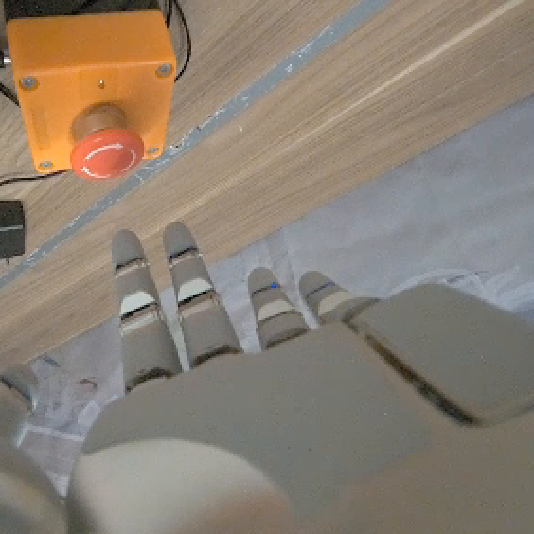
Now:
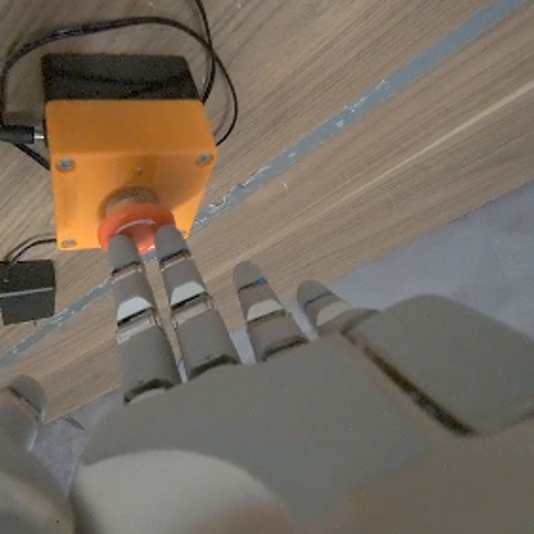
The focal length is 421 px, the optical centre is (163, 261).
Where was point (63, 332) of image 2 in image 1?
[35, 272]
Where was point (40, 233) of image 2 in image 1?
[8, 173]
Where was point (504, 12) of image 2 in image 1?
out of view
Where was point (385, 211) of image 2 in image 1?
[336, 154]
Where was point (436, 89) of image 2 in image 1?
[377, 36]
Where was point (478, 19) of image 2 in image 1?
out of view
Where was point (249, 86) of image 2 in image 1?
[200, 29]
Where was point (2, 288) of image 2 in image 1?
out of view
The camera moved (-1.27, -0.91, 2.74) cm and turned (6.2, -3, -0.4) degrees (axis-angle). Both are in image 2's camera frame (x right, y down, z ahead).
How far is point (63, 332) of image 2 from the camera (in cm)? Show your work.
Match in image 1: (35, 272)
Lens distortion: small, but non-square pixels can throw off triangulation
Depth ≈ 48.6 cm
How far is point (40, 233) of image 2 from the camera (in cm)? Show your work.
Match in image 1: (8, 173)
Lens distortion: small, but non-square pixels can throw off triangulation
Depth ≈ 32.4 cm
